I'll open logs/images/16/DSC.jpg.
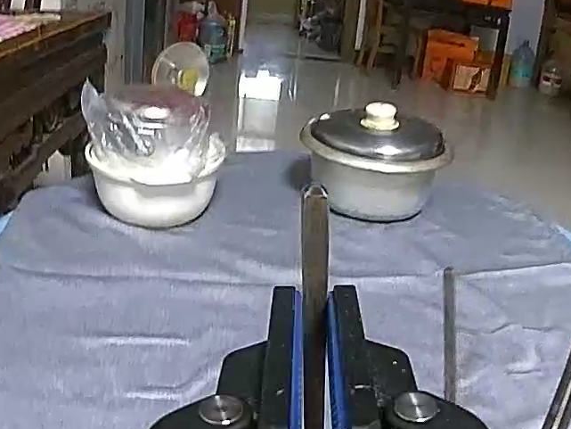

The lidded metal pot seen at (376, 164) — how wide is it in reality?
~7.7 inches

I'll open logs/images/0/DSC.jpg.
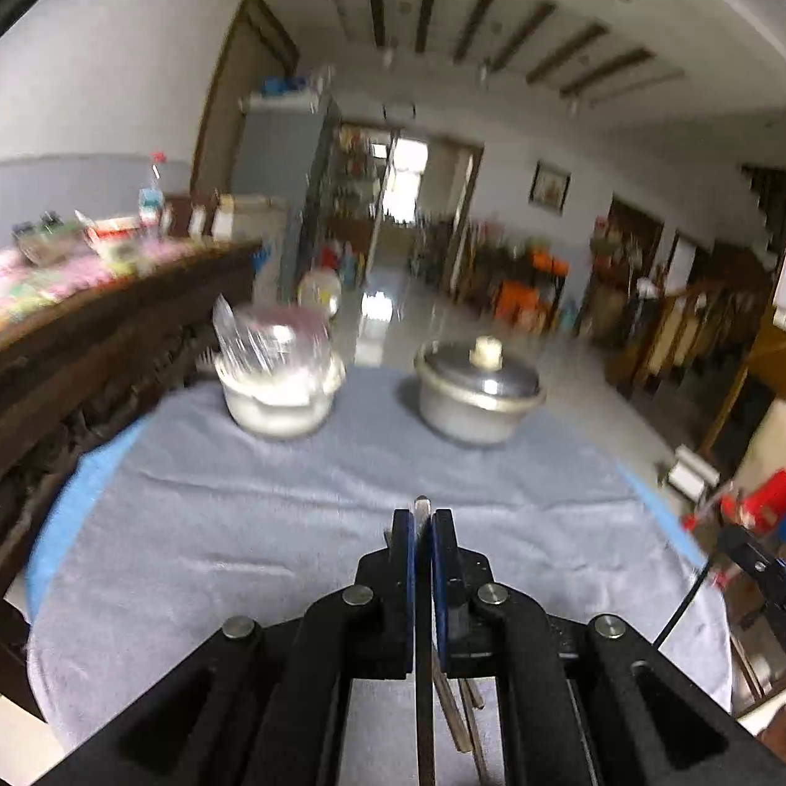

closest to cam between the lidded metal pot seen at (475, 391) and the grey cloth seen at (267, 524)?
the grey cloth

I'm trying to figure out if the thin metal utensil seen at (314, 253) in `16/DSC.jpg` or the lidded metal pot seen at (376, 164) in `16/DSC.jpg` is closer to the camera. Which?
the thin metal utensil

